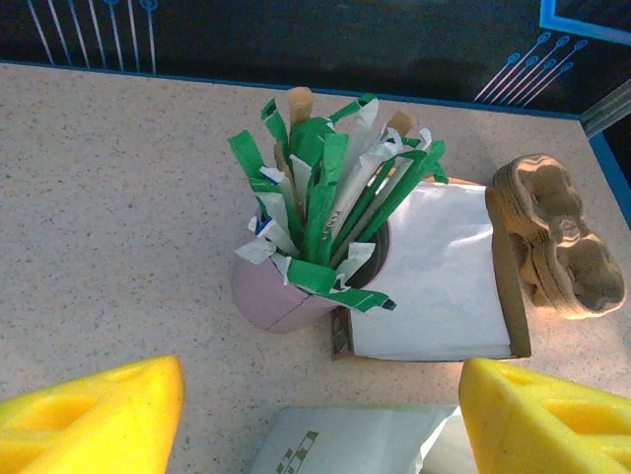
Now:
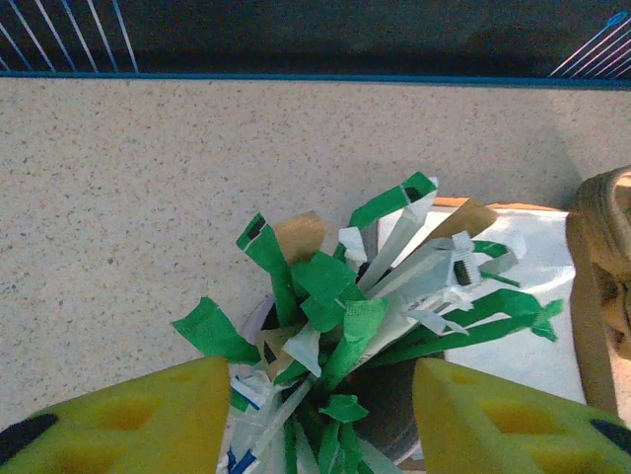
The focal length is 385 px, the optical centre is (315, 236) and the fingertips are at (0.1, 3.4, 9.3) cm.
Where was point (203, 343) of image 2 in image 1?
[241, 158]
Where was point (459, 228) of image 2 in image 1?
[391, 126]
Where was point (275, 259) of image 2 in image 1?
[282, 130]
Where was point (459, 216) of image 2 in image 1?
[390, 119]
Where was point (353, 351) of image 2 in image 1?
[328, 181]
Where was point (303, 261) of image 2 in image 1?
[300, 122]
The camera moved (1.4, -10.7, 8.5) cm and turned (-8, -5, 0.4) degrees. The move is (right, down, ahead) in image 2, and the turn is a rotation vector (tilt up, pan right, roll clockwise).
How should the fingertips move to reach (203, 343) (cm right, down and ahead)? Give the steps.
In image 1: (241, 158)
Lens distortion: small
With the camera's turn undone = (241, 158) rotated by (8, 5, -0.4) degrees = (272, 102)
Parallax in y = 102 − 343 = -241 px
Pixels from centre = 102 − 236 = -134 px
Depth = (focal length × move down − pixels from centre × move ahead) / parallax = (385 × (-10.7) − (-134) × 8.5) / (-241) = (-4119.5 − (-1139)) / (-241) = -2980.5 / (-241) = 12.4 cm
Right of the camera = (x − centre x) × depth / focal length = (203 − 315) × 12.4 / 385 = -3.6 cm
Down from the camera = (y − centre y) × depth / focal length = (343 − 236) × 12.4 / 385 = 3.4 cm
Offset = (right, down, depth) − fingertips = (-3.6, 3.4, 12.4) − (0.1, 3.4, 9.3) = (-3.7, 0.0, 3.1) cm
Between the fingers? no
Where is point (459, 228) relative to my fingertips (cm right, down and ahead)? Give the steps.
In image 1: (391, 126)
Lens distortion: small
With the camera's turn undone = (391, 126) rotated by (8, 5, -0.4) degrees = (431, 61)
Parallax in y = 61 − 228 = -167 px
Pixels from centre = 61 − 236 = -175 px
Depth = (focal length × move down − pixels from centre × move ahead) / parallax = (385 × (-10.7) − (-175) × 8.5) / (-167) = (-4119.5 − (-1487.5)) / (-167) = -2632 / (-167) = 15.8 cm
Right of the camera = (x − centre x) × depth / focal length = (459 − 315) × 15.8 / 385 = 5.9 cm
Down from the camera = (y − centre y) × depth / focal length = (228 − 236) × 15.8 / 385 = -0.3 cm
Offset = (right, down, depth) − fingertips = (5.9, -0.3, 15.8) − (0.1, 3.4, 9.3) = (5.8, -3.7, 6.5) cm
Between the fingers? no
